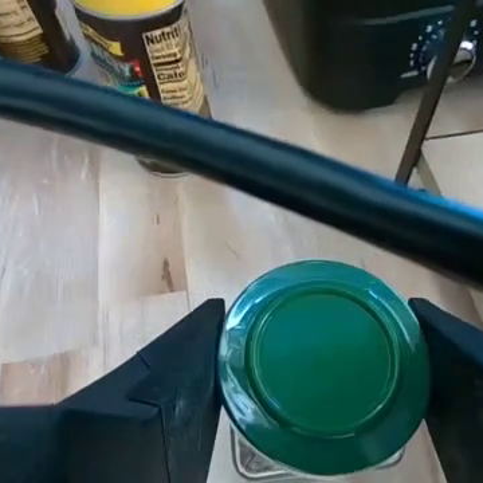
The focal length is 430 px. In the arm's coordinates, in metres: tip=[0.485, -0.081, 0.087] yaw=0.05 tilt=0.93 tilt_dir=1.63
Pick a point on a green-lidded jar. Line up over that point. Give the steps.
Green-lidded jar: pixel (324, 362)
Spot straight below the gripper: (318, 317)
Gap right in the image ≈ -0.002 m
Gap up in the image ≈ -0.018 m
Image right, in the arm's axes = (cos(yaw), sin(yaw)) = (cos(0.05), sin(0.05)) = (0.999, 0.050)
Image up, in the arm's axes = (-sin(yaw), cos(yaw)) = (-0.050, 0.999)
Move = gap right × image right + gap up × image up = -0.002 × (0.999, 0.050) + (-0.018) × (-0.050, 0.999) = (-0.001, -0.018) m
New position = tip + move = (0.485, -0.081) + (-0.001, -0.018) = (0.484, -0.099) m
Distance to move = √((-0.001)² + (-0.018)²) = 0.018 m
Lined up to begin with (within 0.02 m)? 0.018 < 0.02, so yes
